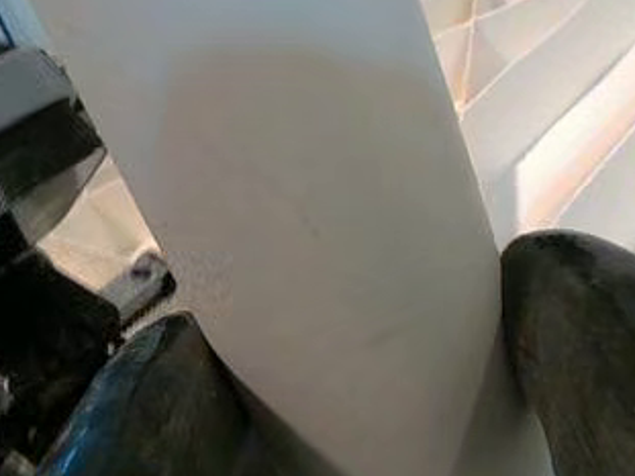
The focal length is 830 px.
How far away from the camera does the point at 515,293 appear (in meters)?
0.087

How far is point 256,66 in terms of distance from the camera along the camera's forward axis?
0.070m

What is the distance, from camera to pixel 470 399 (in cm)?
8.6

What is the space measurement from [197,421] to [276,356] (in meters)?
0.010

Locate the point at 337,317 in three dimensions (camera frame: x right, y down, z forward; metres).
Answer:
(0.002, 0.007, 0.078)

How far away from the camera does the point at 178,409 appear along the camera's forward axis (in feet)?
0.242

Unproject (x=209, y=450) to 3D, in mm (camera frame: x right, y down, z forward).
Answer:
(-10, 19, 77)

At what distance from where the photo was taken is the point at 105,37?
0.074 m

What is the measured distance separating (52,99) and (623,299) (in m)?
0.110

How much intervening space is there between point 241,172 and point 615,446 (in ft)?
0.127

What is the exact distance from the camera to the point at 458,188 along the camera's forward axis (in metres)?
0.081

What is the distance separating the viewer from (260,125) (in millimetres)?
72

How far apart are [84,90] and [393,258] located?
34 mm

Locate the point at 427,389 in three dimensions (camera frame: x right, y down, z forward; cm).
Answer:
(1.1, 1.5, 8.3)

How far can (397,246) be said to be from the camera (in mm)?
77

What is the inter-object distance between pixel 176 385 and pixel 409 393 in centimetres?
2.3

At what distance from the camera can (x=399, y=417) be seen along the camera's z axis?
0.274ft
